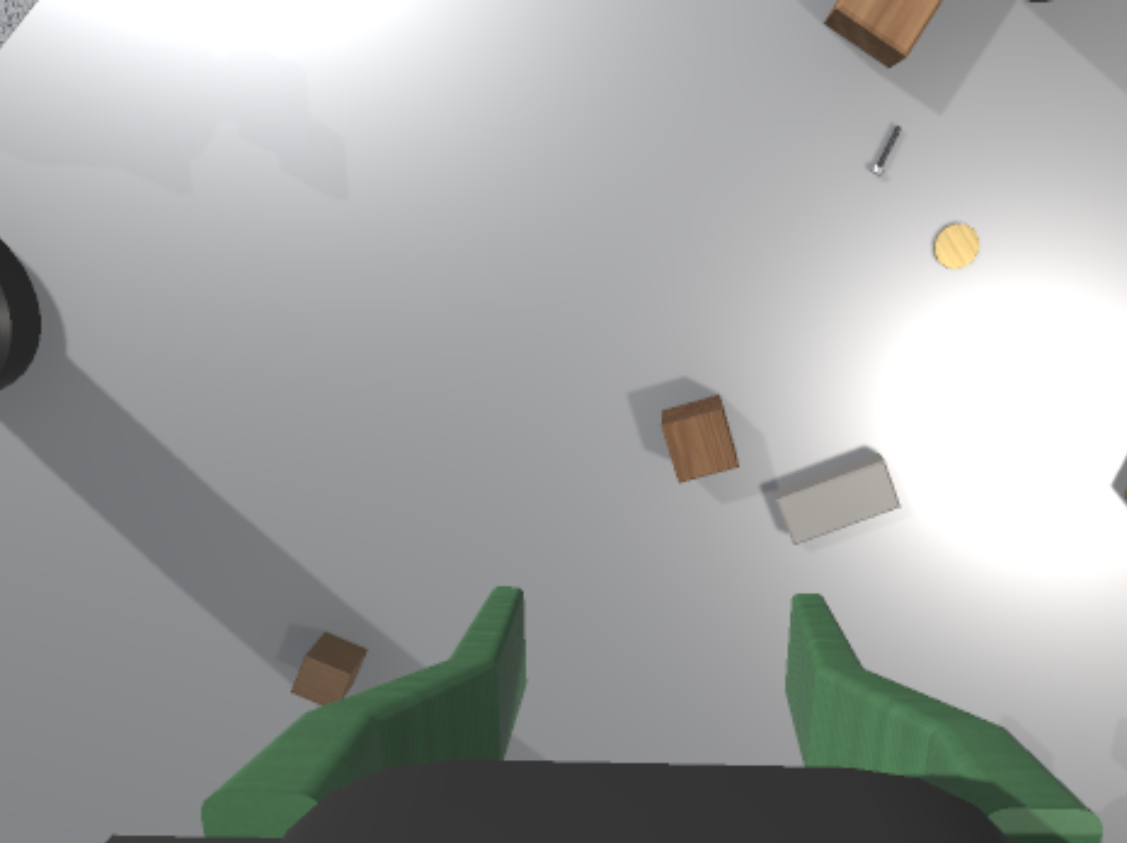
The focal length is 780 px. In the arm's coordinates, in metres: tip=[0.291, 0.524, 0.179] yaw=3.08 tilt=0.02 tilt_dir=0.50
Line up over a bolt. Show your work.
Bolt: at (885, 153)
Spot straight below the gripper: (672, 371)
Gap right in the picture ≈ 0.088 m
Gap up in the picture ≈ 0.098 m
Picture right, in the arm's axes = (cos(yaw), sin(yaw)) = (cos(3.08), sin(3.08)) = (-0.998, 0.062)
Picture up, in the arm's axes = (-sin(yaw), cos(yaw)) = (-0.062, -0.998)
Move = gap right × picture right + gap up × picture up = 0.088 × (-0.998, 0.062) + 0.098 × (-0.062, -0.998) = (-0.094, -0.092) m
Target = tip + move = (0.291, 0.524) + (-0.094, -0.092) = (0.197, 0.432) m
Length of the move = √((-0.094)² + (-0.092)²) = 0.132 m
Lined up before moving (within 0.02 m)? 0.132 ≥ 0.02, so no
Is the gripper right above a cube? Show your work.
Cube: at (699, 439)
Spot straight below the gripper: (672, 371)
Gap right in the picture ≈ 0.014 m
Gap up in the picture ≈ -0.024 m
Picture right, in the arm's axes = (cos(yaw), sin(yaw)) = (cos(3.08), sin(3.08)) = (-0.998, 0.062)
Picture up, in the arm's axes = (-sin(yaw), cos(yaw)) = (-0.062, -0.998)
Move = gap right × picture right + gap up × picture up = 0.014 × (-0.998, 0.062) + (-0.024) × (-0.062, -0.998) = (-0.012, 0.025) m
Target = tip + move = (0.291, 0.524) + (-0.012, 0.025) = (0.279, 0.549) m
Length of the move = √((-0.012)² + 0.025²) = 0.028 m
Lined up (within 0.02 m)? 0.028 ≥ 0.02, so no
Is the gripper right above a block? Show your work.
Block: at (837, 497)
Spot straight below the gripper: (672, 371)
Gap right in the picture ≈ 0.080 m
Gap up in the picture ≈ -0.055 m
Picture right, in the arm's axes = (cos(yaw), sin(yaw)) = (cos(3.08), sin(3.08)) = (-0.998, 0.062)
Picture up, in the arm's axes = (-sin(yaw), cos(yaw)) = (-0.062, -0.998)
Move = gap right × picture right + gap up × picture up = 0.080 × (-0.998, 0.062) + (-0.055) × (-0.062, -0.998) = (-0.076, 0.060) m
Target = tip + move = (0.291, 0.524) + (-0.076, 0.060) = (0.215, 0.584) m
Length of the move = √((-0.076)² + 0.060²) = 0.097 m
Lined up (within 0.02 m)? 0.097 ≥ 0.02, so no
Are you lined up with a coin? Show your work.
Coin: at (956, 245)
Spot straight below the gripper: (672, 371)
Gap right in the picture ≈ 0.123 m
Gap up in the picture ≈ 0.061 m
Picture right, in the arm's axes = (cos(yaw), sin(yaw)) = (cos(3.08), sin(3.08)) = (-0.998, 0.062)
Picture up, in the arm's axes = (-sin(yaw), cos(yaw)) = (-0.062, -0.998)
Move = gap right × picture right + gap up × picture up = 0.123 × (-0.998, 0.062) + 0.061 × (-0.062, -0.998) = (-0.127, -0.053) m
Target = tip + move = (0.291, 0.524) + (-0.127, -0.053) = (0.164, 0.471) m
Length of the move = √((-0.127)² + (-0.053)²) = 0.138 m
Lined up (within 0.02 m)? 0.138 ≥ 0.02, so no
